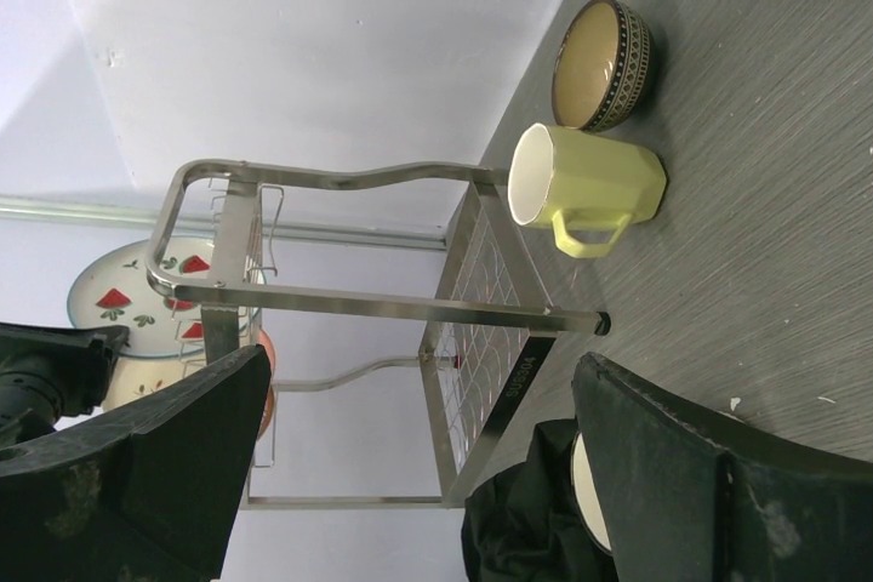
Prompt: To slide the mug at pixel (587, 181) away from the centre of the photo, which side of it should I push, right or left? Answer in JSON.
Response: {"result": "left"}

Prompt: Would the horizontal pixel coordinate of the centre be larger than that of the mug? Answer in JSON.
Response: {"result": "no"}

